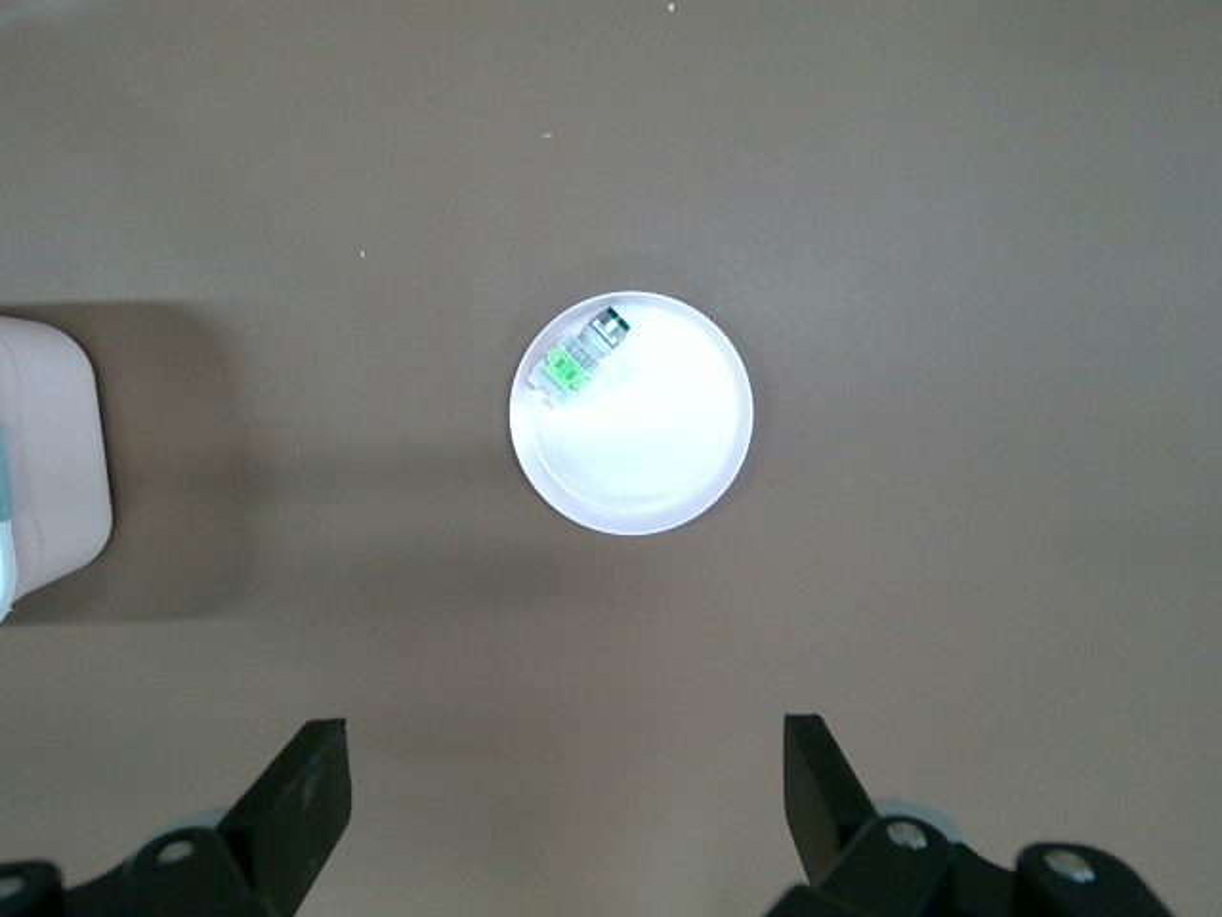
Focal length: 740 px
Check whether the width of the plate at (646, 447) is under 100 mm.

no

